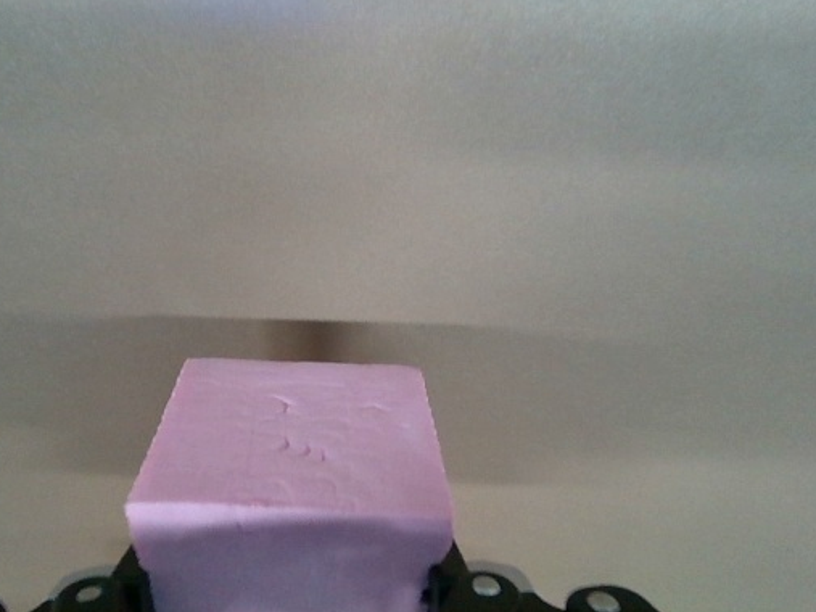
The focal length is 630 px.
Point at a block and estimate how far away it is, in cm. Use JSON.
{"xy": [288, 506], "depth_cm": 11.5}
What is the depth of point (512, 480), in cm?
23.2
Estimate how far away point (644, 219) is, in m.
0.187
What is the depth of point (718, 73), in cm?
16.8
